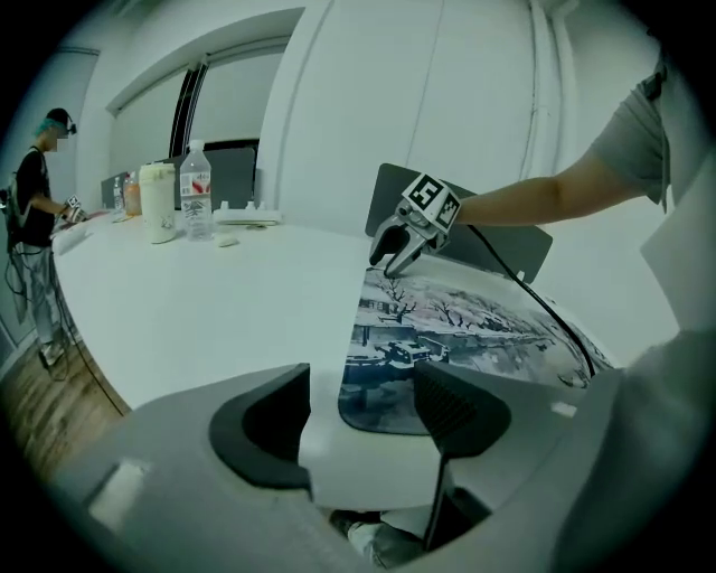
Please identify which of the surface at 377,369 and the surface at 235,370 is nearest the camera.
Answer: The surface at 235,370.
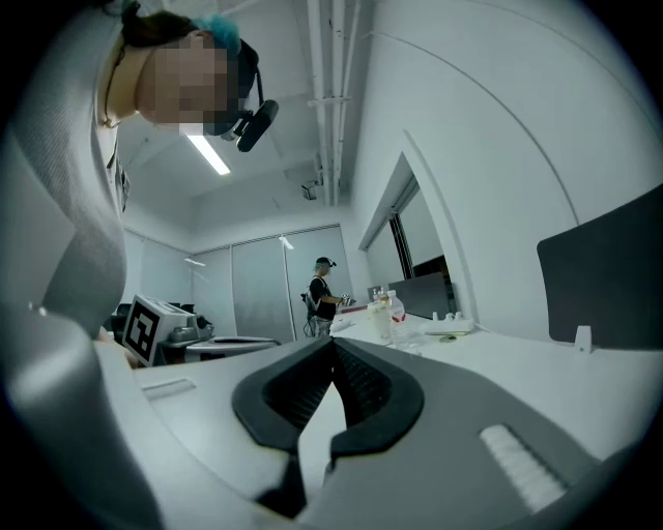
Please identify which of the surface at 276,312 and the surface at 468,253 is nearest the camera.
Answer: The surface at 468,253.
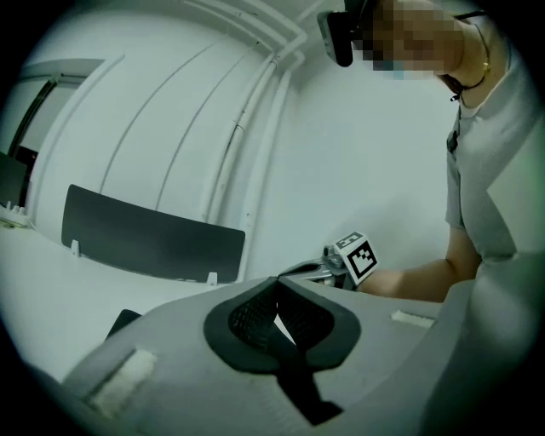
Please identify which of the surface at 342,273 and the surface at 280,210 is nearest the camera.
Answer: The surface at 342,273.
